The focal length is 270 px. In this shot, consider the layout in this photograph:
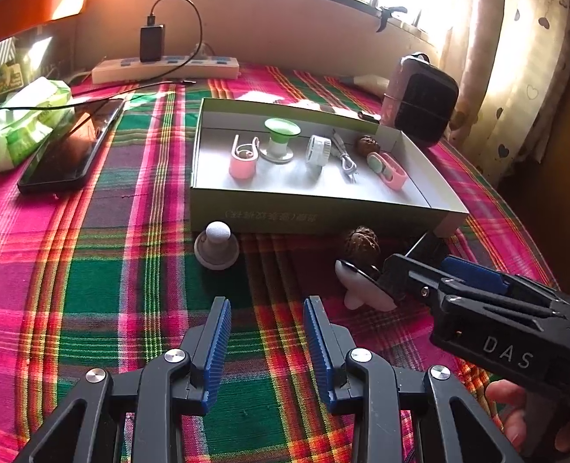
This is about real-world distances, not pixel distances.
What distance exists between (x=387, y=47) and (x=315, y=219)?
2.047 feet

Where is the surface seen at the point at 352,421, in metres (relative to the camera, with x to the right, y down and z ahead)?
(0.037, 0.097, 0.110)

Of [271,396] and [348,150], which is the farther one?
[348,150]

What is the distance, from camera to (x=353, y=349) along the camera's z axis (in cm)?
8.0

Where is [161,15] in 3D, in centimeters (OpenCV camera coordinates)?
(-24.1, -44.6, 37.2)

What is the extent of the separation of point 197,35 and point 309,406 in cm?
62.1

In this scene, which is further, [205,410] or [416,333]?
[416,333]

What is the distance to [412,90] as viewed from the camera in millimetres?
312

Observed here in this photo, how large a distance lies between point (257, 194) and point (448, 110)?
0.363 m

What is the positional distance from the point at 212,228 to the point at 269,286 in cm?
4.9

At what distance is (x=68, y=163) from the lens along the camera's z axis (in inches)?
6.62

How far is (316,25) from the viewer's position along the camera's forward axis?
47.0 centimetres

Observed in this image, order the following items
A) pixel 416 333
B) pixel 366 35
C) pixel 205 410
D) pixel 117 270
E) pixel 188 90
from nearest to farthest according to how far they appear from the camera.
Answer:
pixel 205 410, pixel 117 270, pixel 416 333, pixel 188 90, pixel 366 35

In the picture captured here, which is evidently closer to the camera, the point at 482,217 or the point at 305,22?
the point at 482,217

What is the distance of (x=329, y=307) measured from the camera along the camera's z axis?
155 millimetres

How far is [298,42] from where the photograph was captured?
0.493 metres

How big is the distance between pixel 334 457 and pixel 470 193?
38.8 cm

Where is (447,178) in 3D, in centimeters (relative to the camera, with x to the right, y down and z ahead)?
(23.8, -7.7, 33.7)

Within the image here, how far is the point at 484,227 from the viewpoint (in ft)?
0.916

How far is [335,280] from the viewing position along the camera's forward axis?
169mm

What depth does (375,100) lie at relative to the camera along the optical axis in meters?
0.520

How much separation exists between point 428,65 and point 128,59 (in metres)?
0.488

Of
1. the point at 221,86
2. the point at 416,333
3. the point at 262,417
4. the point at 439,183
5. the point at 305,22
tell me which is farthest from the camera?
the point at 305,22
